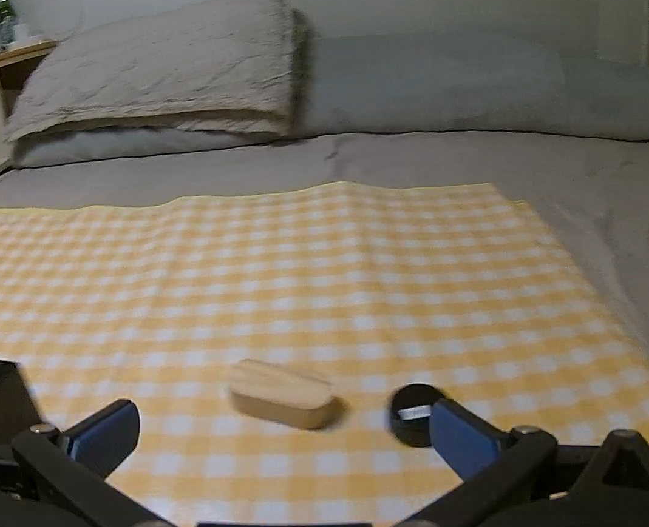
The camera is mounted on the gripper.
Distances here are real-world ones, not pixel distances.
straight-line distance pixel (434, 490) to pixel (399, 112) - 0.869 m.
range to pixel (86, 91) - 0.868 m.
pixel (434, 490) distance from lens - 0.269 m.
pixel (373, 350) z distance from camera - 0.395 m.
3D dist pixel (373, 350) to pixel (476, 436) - 0.294 m.
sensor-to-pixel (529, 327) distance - 0.409 m.
